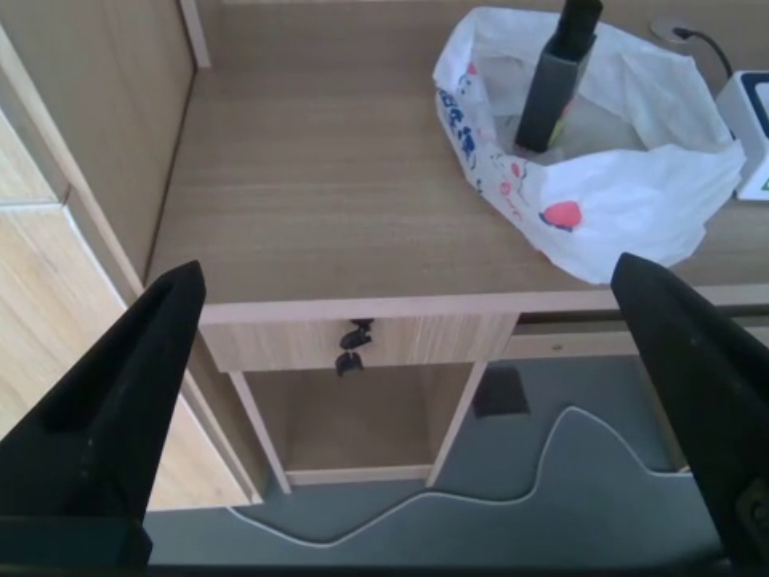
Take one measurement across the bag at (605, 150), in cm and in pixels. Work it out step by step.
Physical span ≈ 28.6 cm
Edge pixels: (445, 44), (710, 219)
Span in pixels = √((710 − 445)² + (219 − 44)²) = 318 px
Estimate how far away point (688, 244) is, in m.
0.429
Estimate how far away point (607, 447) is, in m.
1.086
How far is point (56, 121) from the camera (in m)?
0.314
